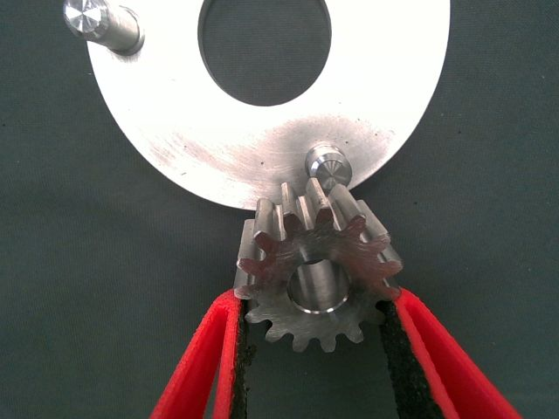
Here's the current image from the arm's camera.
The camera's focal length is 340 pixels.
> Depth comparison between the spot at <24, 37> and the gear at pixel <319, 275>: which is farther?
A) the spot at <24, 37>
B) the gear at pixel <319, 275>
A
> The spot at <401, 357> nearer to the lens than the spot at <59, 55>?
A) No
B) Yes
B
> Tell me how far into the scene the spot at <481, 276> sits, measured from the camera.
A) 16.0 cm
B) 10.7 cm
A
